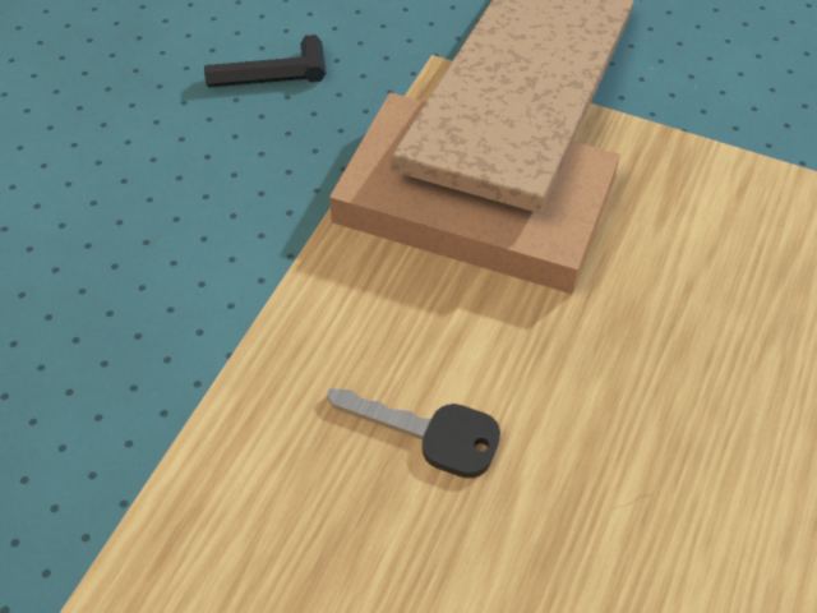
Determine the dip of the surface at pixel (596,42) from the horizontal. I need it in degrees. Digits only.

8

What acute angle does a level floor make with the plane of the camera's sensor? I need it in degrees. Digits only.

37

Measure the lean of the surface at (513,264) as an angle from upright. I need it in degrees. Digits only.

0

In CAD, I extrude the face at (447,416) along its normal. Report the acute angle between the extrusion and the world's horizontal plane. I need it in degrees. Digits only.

90

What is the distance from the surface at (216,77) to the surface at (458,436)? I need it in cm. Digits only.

15.8

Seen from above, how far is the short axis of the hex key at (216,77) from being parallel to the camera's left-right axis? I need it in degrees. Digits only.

82

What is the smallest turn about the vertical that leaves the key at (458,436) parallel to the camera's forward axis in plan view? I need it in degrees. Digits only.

68

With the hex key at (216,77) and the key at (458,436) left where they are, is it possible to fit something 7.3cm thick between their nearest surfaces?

yes

